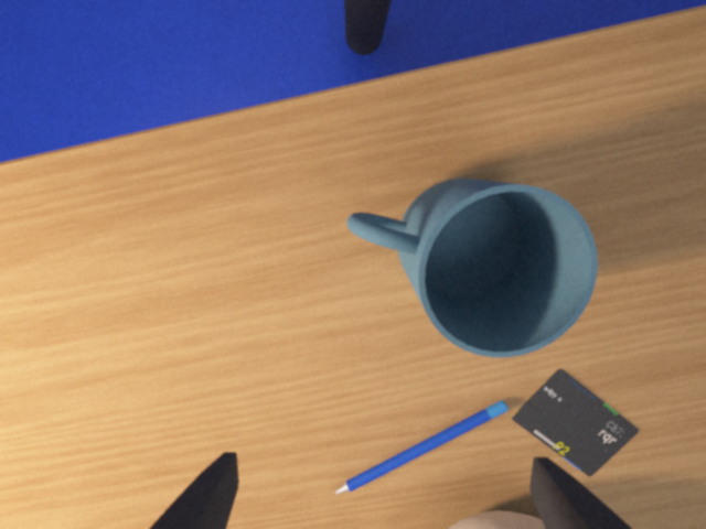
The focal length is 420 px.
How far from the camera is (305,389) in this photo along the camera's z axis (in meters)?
0.312

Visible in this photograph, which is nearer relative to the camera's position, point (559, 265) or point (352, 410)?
point (559, 265)

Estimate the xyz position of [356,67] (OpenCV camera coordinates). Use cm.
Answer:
(1.0, -48.9, 104.1)

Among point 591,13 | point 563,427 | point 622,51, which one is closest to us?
point 622,51

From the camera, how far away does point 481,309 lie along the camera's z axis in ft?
0.872

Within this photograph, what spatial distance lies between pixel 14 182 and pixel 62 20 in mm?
1029

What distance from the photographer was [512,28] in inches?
40.25

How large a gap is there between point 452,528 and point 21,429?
333 millimetres

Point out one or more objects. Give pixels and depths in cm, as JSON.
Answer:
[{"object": "card", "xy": [575, 422], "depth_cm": 31.9}, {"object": "mug", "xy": [492, 262], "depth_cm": 28.6}, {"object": "pen", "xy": [424, 446], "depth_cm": 31.5}]

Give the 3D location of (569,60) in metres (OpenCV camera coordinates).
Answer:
(0.135, -0.127, 0.261)

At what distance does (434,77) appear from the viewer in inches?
10.33

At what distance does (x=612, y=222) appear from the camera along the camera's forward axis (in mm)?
284

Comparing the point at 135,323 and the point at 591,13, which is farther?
the point at 591,13

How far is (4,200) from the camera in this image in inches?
10.96

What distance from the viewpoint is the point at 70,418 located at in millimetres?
317

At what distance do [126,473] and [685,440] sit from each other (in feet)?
1.430

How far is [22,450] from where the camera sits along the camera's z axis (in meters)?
0.323

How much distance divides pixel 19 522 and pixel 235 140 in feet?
1.163
